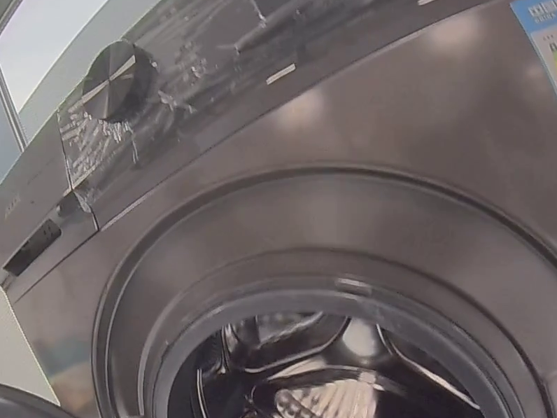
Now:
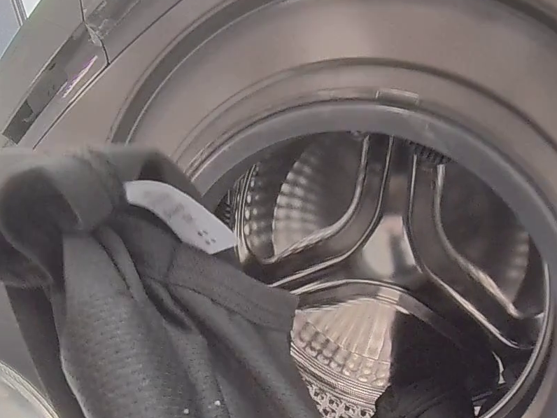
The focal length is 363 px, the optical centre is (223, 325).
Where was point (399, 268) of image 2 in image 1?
[374, 349]
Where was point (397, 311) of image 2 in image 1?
[376, 389]
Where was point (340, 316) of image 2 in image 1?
[323, 394]
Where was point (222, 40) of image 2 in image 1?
[197, 221]
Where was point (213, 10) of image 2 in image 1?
[186, 198]
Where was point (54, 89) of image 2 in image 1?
[48, 241]
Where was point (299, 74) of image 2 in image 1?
[266, 258]
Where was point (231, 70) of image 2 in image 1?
[207, 248]
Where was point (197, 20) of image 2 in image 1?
[173, 205]
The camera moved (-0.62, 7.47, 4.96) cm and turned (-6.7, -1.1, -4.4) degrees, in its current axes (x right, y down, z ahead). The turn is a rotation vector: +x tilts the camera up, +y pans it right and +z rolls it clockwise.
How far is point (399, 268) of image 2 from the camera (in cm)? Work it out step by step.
In image 1: (374, 349)
Lens distortion: too large to triangulate
Estimated depth: about 46.0 cm
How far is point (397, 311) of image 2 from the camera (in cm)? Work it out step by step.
In image 1: (376, 389)
Lens distortion: too large to triangulate
Estimated depth: about 48.8 cm
